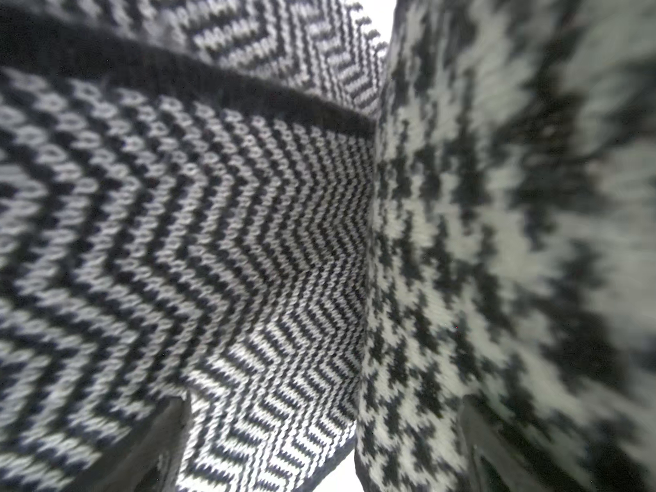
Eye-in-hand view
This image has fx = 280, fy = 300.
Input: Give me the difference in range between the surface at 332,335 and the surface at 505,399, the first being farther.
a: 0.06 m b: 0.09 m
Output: b
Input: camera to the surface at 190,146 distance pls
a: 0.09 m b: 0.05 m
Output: a
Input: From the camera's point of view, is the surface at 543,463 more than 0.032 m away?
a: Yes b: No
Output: a
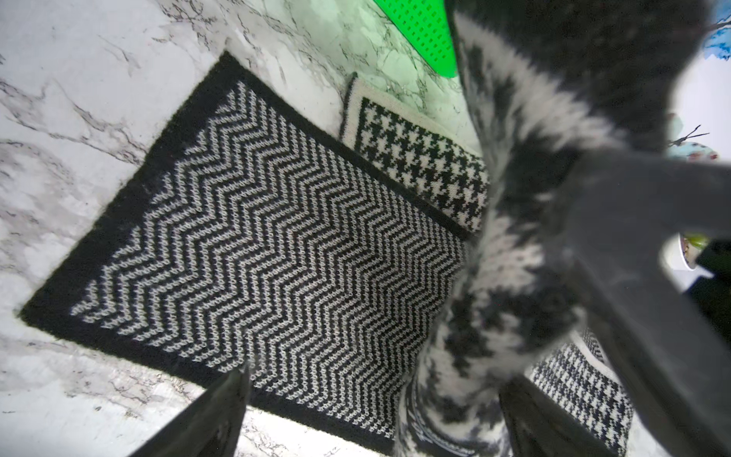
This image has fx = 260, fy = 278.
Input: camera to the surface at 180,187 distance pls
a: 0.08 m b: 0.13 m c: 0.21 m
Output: c
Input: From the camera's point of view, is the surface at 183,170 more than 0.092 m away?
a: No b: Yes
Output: b
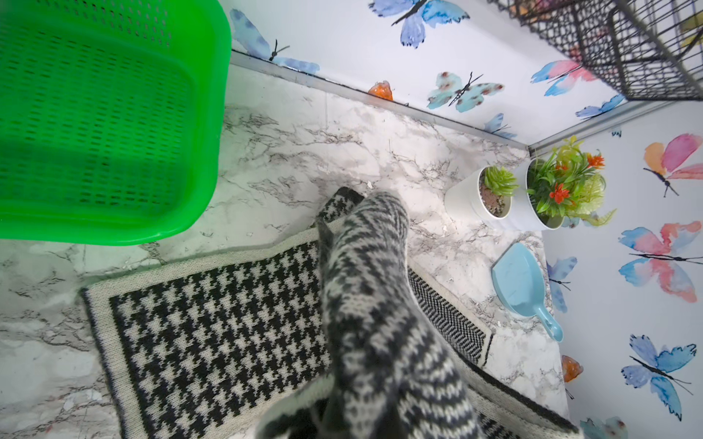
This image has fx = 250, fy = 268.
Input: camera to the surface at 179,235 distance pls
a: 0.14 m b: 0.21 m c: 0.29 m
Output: c
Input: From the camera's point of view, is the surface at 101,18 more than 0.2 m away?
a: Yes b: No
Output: a
